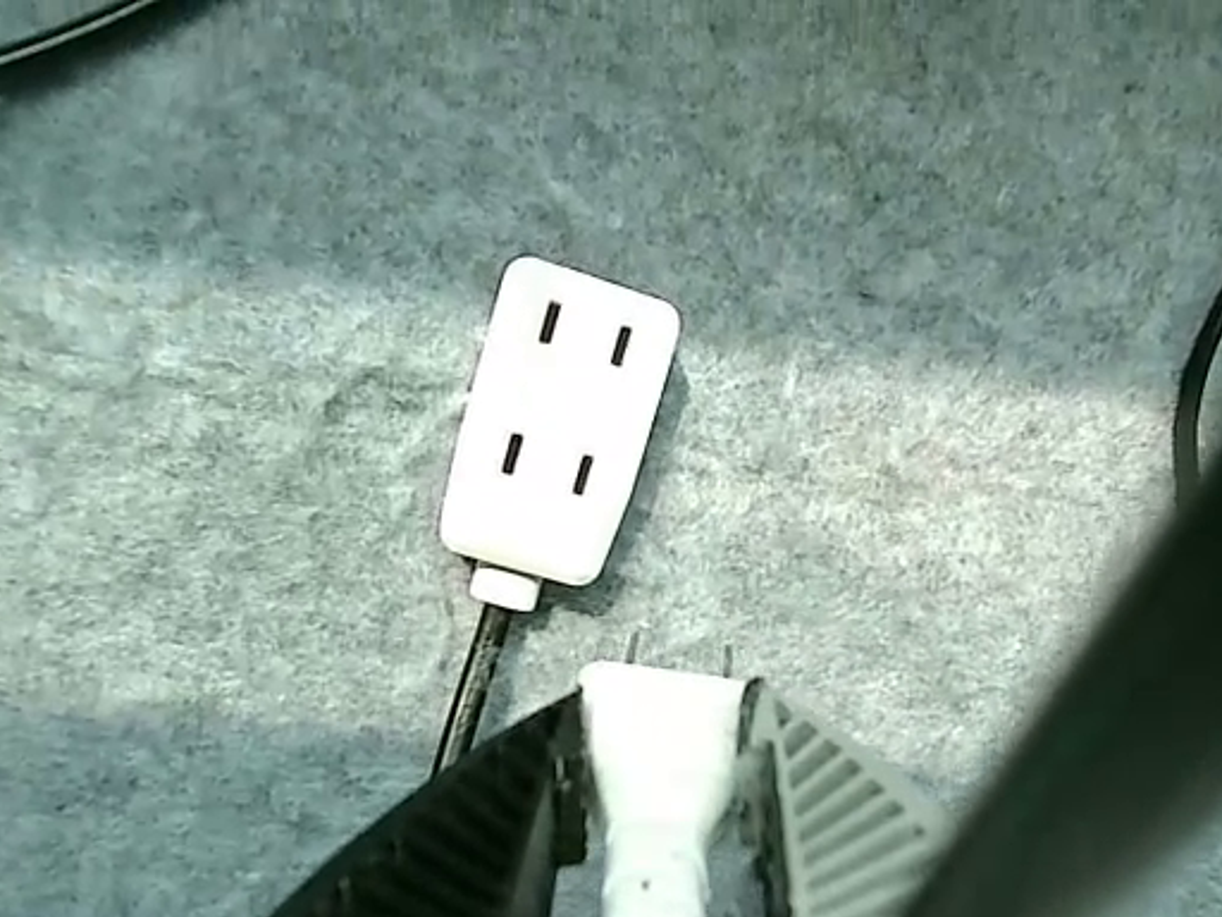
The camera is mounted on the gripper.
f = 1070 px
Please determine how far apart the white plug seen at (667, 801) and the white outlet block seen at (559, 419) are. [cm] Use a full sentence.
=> A string stretched from the white plug to the white outlet block would measure 9 centimeters.
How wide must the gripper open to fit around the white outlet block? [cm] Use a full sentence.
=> The real width of the white outlet block is roughly 3 centimeters.
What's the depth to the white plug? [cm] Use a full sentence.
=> Along the camera's viewing axis, the white plug is 13 centimeters out.
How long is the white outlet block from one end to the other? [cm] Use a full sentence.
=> Based on the photo, the length of the white outlet block is estimated at 6 centimeters.
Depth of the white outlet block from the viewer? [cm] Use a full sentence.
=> The white outlet block lies at roughly 20 centimeters from the camera.
